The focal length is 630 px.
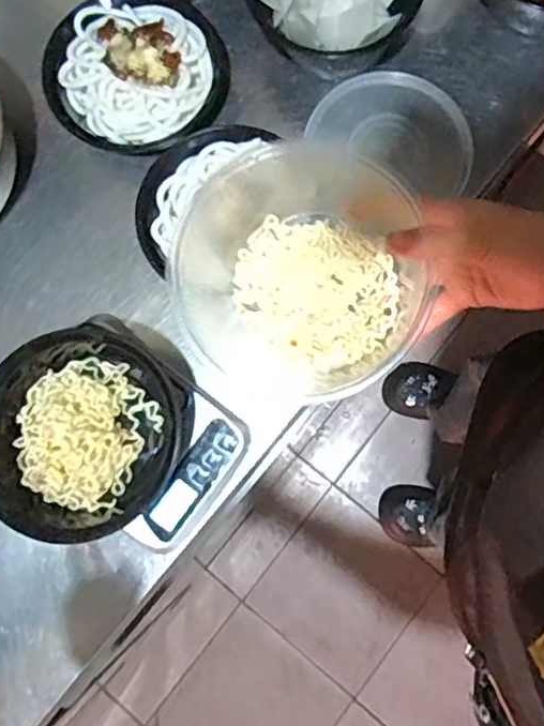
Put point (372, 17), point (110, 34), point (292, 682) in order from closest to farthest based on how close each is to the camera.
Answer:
1. point (372, 17)
2. point (110, 34)
3. point (292, 682)

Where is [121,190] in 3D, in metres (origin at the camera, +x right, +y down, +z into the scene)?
(-0.147, -0.179, 0.646)

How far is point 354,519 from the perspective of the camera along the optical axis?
4.745 ft

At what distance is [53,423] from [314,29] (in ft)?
1.412

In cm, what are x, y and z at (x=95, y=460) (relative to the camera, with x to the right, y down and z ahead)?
(-14.5, 7.9, 57.8)

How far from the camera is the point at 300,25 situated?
1.924 ft

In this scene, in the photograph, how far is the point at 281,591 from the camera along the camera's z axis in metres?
1.438

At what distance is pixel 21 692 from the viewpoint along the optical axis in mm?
1397

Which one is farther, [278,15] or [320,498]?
[320,498]

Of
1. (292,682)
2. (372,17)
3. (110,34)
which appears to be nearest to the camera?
(372,17)

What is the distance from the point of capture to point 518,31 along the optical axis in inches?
24.03

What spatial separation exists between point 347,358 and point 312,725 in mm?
1232

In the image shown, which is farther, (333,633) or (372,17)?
(333,633)

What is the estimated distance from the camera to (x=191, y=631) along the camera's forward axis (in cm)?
143.5

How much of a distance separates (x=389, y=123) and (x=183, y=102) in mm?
208

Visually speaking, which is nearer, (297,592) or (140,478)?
(140,478)

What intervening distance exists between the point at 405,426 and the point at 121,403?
36.86 inches

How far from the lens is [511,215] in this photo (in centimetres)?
38.4

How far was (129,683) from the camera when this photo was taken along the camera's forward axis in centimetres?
143.3

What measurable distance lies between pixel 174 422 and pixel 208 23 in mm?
410

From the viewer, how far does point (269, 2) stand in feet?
1.890

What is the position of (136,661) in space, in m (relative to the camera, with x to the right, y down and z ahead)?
(-0.262, 0.602, 1.433)

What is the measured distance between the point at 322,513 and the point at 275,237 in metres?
1.081
